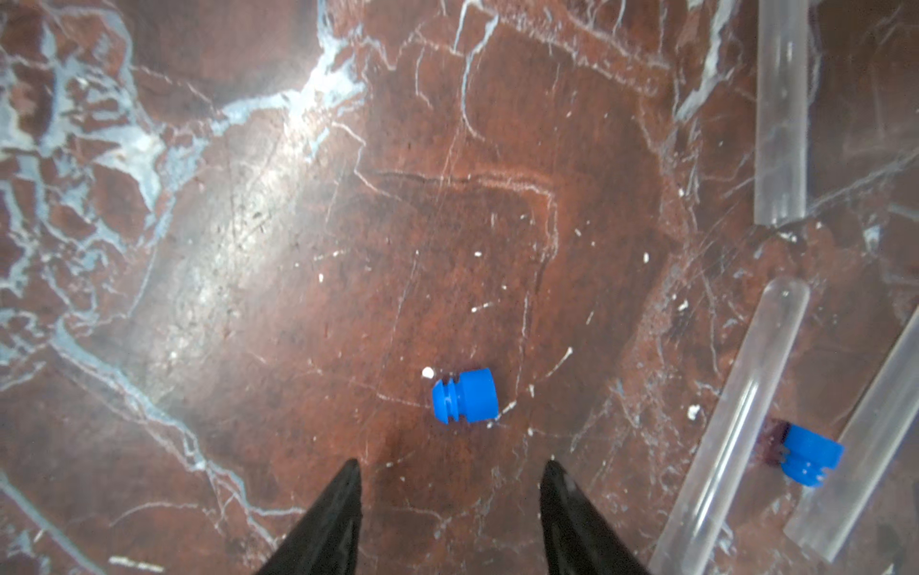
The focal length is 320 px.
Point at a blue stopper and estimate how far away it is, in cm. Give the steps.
Pixel: (467, 398)
Endpoints: (433, 404), (496, 392)
Size in the image = √((496 - 433)² + (404 - 392)²) = 64 px
Actual size ≈ 2.2 cm
Depth = focal length · actual size / size in the image = 320 · 2.2 / 64 = 11.0 cm
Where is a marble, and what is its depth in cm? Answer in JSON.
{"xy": [330, 196], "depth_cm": 11.1}
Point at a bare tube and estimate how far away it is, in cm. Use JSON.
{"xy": [716, 470], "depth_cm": 13.1}
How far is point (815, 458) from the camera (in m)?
0.132
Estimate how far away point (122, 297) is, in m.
0.100
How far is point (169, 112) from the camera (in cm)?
10.2
